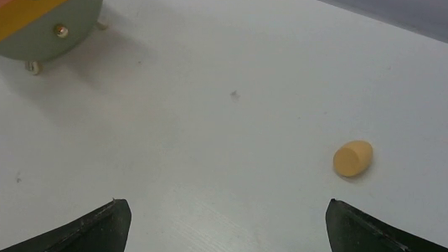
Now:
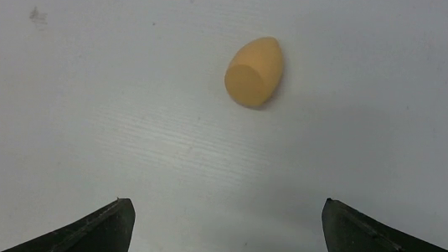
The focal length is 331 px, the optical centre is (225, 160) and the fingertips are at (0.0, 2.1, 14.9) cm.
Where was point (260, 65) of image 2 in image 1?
[359, 151]
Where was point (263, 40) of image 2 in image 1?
[362, 142]
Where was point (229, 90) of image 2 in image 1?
[334, 164]
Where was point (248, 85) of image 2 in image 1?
[348, 161]
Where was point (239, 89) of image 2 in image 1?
[341, 163]
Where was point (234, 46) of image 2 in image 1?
[344, 141]
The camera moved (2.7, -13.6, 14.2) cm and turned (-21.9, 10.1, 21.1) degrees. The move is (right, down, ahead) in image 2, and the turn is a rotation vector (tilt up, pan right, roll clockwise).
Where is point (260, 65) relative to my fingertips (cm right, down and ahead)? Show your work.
Same point in image 1: (359, 151)
Lens distortion: small
Corrected for the turn = (359, 151) rotated by (21.9, -10.1, -21.1) degrees = (270, -19)
Parallax in y = -19 - 65 = -84 px
Pixels from centre = -19 - 160 = -179 px
Depth = (focal length * move down - pixels from centre * move ahead) / parallax = (331 * (-13.6) - (-179) * 14.2) / (-84) = (-4501.6 - (-2541.8)) / (-84) = -1959.8 / (-84) = 23.3 cm
Right of the camera = (x - centre x) * depth / focal length = (260 - 225) * 23.3 / 331 = 2.5 cm
Down from the camera = (y - centre y) * depth / focal length = (65 - 160) * 23.3 / 331 = -6.7 cm
Offset = (right, down, depth) - fingertips = (2.5, -6.7, 23.3) - (0.0, 2.1, 14.9) = (2.5, -8.8, 8.4) cm
If I closed now, would that point be between the fingertips? no
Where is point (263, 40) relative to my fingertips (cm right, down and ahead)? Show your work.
Same point in image 1: (362, 142)
Lens distortion: small
Corrected for the turn = (362, 142) rotated by (21.9, -10.1, -21.1) degrees = (270, -30)
Parallax in y = -30 - 40 = -70 px
Pixels from centre = -30 - 160 = -190 px
Depth = (focal length * move down - pixels from centre * move ahead) / parallax = (331 * (-13.6) - (-190) * 14.2) / (-70) = (-4501.6 - (-2698)) / (-70) = -1803.6 / (-70) = 25.8 cm
Right of the camera = (x - centre x) * depth / focal length = (263 - 225) * 25.8 / 331 = 3.0 cm
Down from the camera = (y - centre y) * depth / focal length = (40 - 160) * 25.8 / 331 = -9.4 cm
Offset = (right, down, depth) - fingertips = (3.0, -9.4, 25.8) - (0.0, 2.1, 14.9) = (3.0, -11.5, 10.9) cm
If I closed now, would that point be between the fingertips? no
